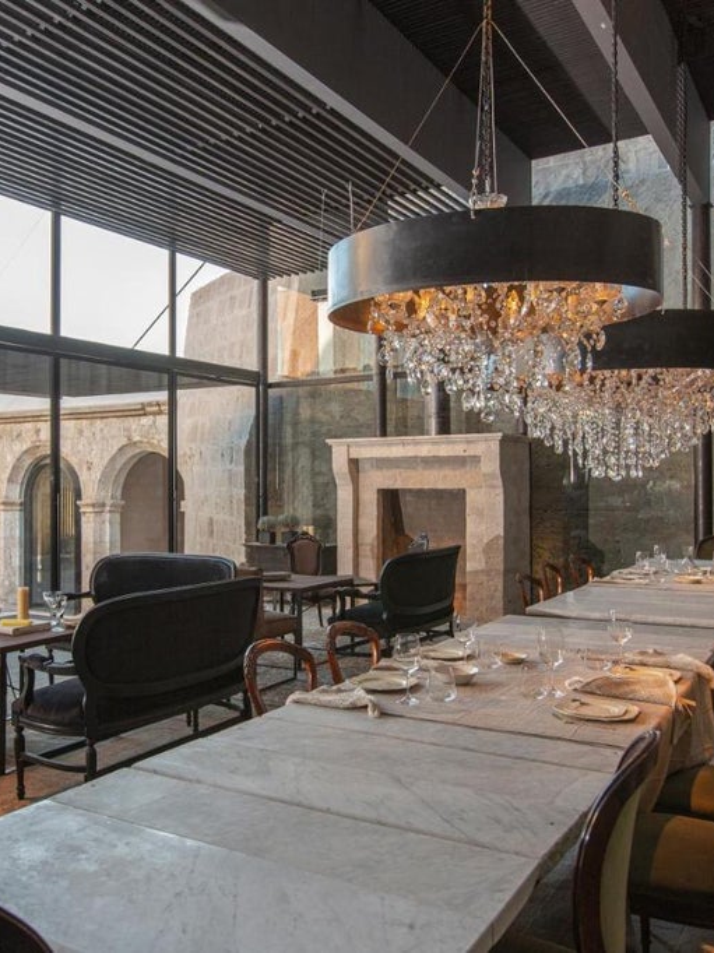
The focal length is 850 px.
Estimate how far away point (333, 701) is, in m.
2.820
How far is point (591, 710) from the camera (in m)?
2.623
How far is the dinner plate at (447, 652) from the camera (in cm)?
356.8
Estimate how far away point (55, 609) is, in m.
4.785
